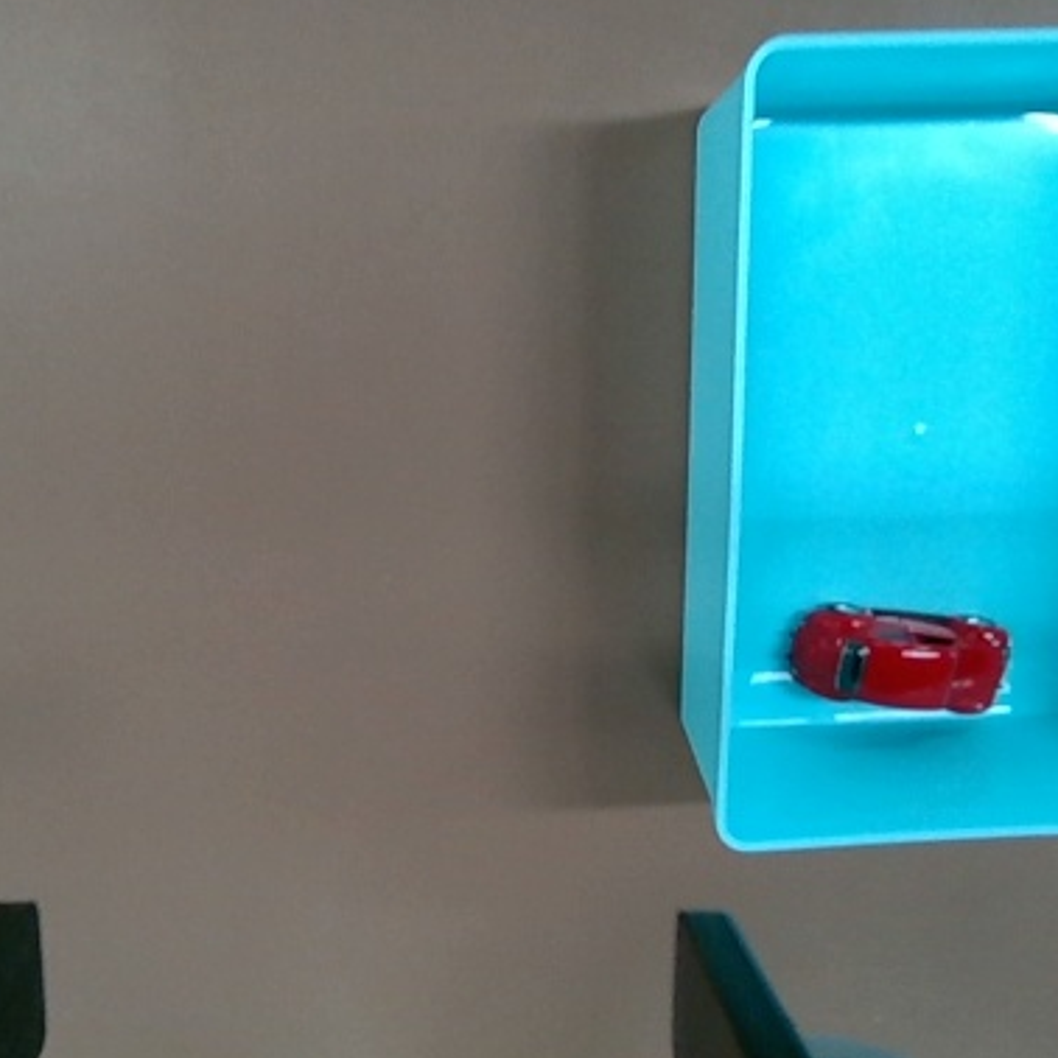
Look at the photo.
**Question:** How far should the red beetle toy @ (908, 661) move left/right, up/down and forward/back, in the camera's frame, to reach where the blue box @ (1011, 272) is?
Options: right 5 centimetres / up 18 centimetres / forward 1 centimetre | right 5 centimetres / down 18 centimetres / forward 1 centimetre | left 5 centimetres / down 18 centimetres / forward 1 centimetre | left 5 centimetres / up 18 centimetres / forward 1 centimetre
**Answer:** right 5 centimetres / up 18 centimetres / forward 1 centimetre

**Question:** Can you tell me if the red beetle toy is too wide for a gripper that opens to 10 centimetres?
Options: No | Yes
**Answer:** No

